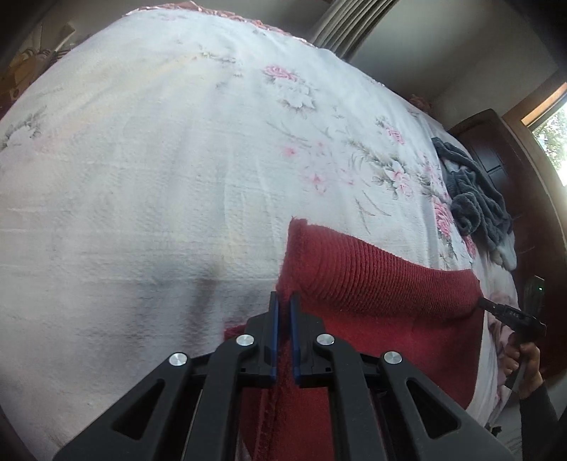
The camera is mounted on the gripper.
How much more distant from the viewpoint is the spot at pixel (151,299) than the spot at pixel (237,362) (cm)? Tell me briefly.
Around 8.6 cm deeper.
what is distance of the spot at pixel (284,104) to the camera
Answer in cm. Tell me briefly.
Depth: 36.8 cm.
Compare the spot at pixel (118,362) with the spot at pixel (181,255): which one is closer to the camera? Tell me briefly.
The spot at pixel (118,362) is nearer.
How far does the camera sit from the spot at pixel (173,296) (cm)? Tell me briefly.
The depth is 15.9 cm.
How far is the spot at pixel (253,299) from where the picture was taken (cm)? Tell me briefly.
It's 19.3 cm away.
